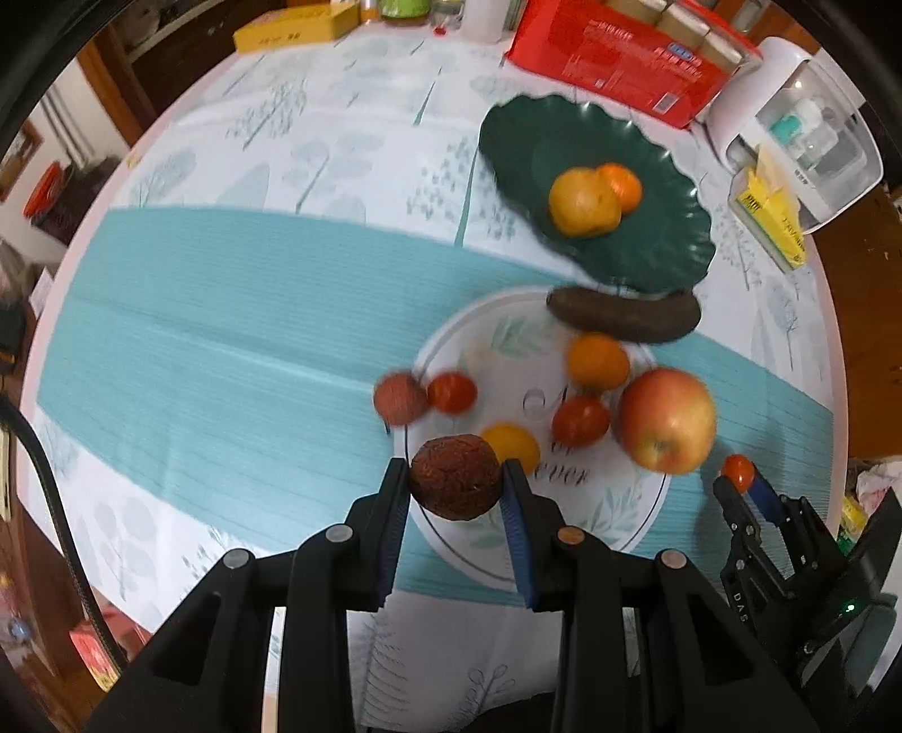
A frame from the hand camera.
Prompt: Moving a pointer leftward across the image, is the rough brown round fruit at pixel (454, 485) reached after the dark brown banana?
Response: yes

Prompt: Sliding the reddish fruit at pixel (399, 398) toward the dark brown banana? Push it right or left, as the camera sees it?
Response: right

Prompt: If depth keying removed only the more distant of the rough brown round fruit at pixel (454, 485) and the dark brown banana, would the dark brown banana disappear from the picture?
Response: yes

